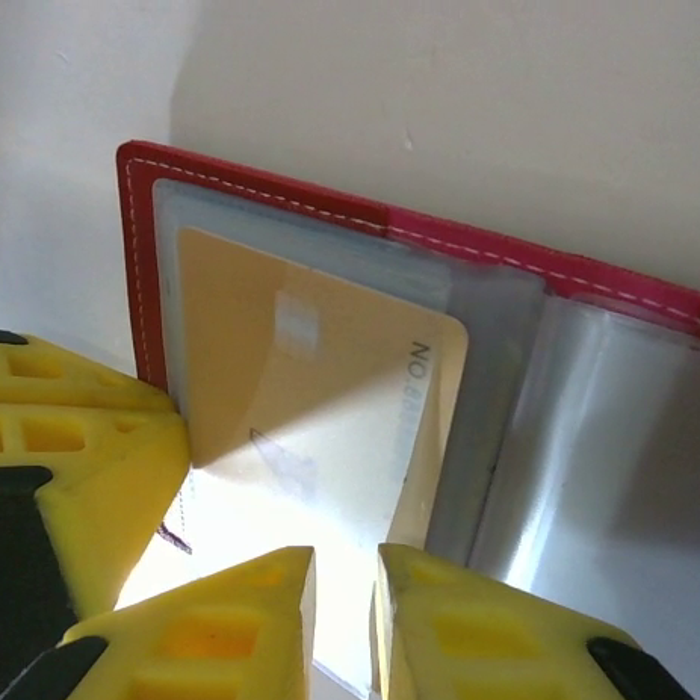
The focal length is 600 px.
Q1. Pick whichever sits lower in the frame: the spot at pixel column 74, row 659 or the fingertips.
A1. The spot at pixel column 74, row 659 is lower in the frame.

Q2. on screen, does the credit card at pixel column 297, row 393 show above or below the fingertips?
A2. The credit card at pixel column 297, row 393 appears above the fingertips in the picture.

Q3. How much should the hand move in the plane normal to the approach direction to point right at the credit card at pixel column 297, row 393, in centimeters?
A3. Shift 0.8 cm left and 2.4 cm up.

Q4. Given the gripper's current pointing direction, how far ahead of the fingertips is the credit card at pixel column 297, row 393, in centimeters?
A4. Around 1.6 cm forward.

